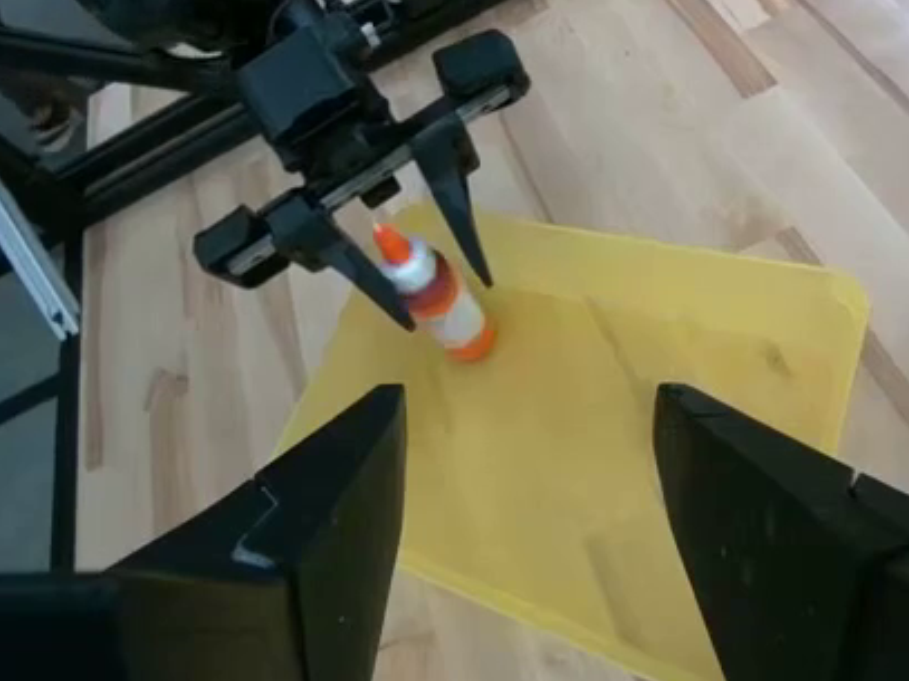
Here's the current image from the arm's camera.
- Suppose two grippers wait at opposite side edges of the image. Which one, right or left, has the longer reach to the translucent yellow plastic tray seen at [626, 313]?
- left
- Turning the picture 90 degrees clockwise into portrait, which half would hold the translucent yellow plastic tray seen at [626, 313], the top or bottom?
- bottom
